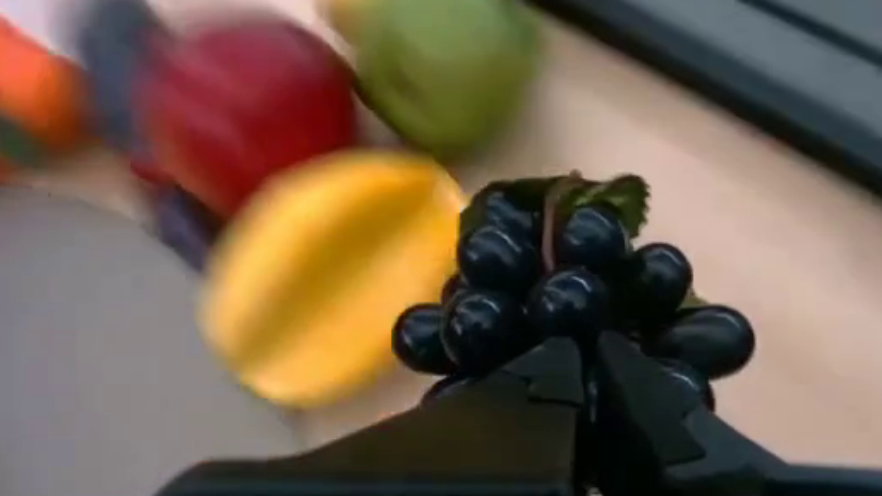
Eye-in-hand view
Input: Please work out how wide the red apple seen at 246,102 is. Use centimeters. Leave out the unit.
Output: 7.7
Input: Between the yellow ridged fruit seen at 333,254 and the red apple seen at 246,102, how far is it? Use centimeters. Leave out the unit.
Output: 6.6
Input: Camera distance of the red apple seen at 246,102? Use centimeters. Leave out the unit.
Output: 18.6
